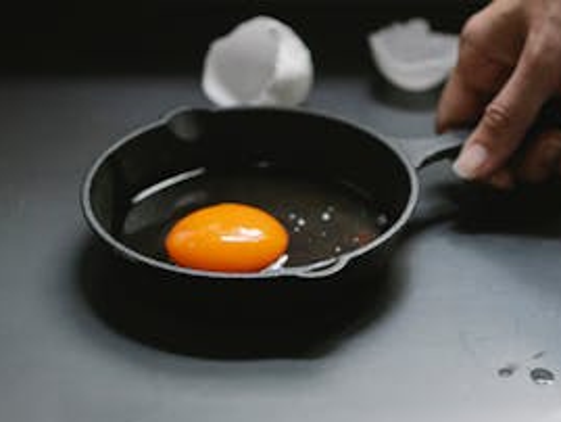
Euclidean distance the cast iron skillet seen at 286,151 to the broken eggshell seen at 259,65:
0.050 metres.
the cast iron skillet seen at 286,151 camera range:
0.871 metres.
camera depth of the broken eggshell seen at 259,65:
0.900 metres.
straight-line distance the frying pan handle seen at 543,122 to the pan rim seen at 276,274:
0.160 metres.
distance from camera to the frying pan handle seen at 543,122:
0.863 metres.
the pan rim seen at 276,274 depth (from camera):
0.755 metres.
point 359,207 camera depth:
0.850 metres.
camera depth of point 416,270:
0.821 metres.
